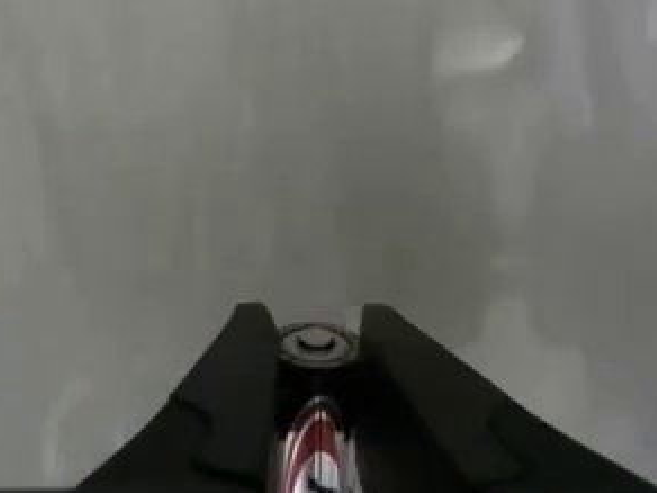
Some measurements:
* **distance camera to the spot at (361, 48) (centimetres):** 11.5
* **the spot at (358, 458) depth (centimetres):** 9.6
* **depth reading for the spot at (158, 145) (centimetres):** 11.8
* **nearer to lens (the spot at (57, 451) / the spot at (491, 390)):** spot at (491, 390)
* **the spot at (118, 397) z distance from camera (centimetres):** 12.9
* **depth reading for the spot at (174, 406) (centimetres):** 7.3
